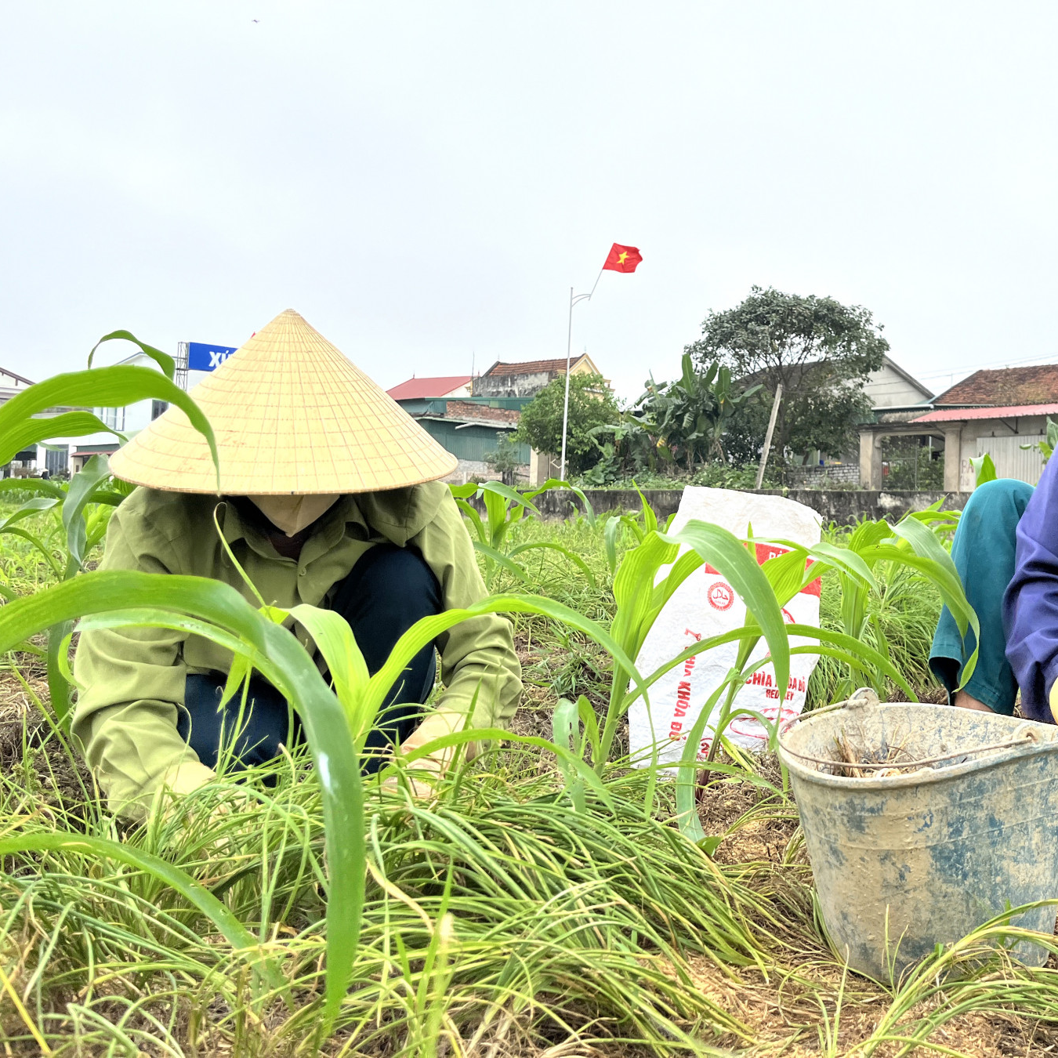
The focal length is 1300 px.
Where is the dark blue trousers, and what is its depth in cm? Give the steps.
Location: (376, 632)
Endpoints: (201, 757), (439, 591)
Apparent span = √((439 - 201)² + (757 - 591)²) = 290 px
Actual span ≈ 40.6 cm
Depth = focal length · actual span / apparent span = 1300 · 40.6 / 290 = 182.0 cm
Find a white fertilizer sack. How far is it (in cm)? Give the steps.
Location: (718, 617)
Endpoints: (677, 759), (768, 495)
Apparent span = √((768 - 677)² + (759 - 495)²) = 279 px
Actual span ≈ 44.7 cm
Depth = focal length · actual span / apparent span = 1300 · 44.7 / 279 = 208.3 cm
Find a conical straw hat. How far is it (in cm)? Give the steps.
Location: (287, 425)
Endpoints: (114, 453), (453, 456)
Apparent span = √((453 - 114)² + (456 - 453)²) = 339 px
Actual span ≈ 43.6 cm
Depth = focal length · actual span / apparent span = 1300 · 43.6 / 339 = 167.2 cm
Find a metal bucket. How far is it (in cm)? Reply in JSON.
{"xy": [932, 826], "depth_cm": 127.8}
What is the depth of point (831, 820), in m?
1.296
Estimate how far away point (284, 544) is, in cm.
182.9
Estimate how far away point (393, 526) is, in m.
1.831
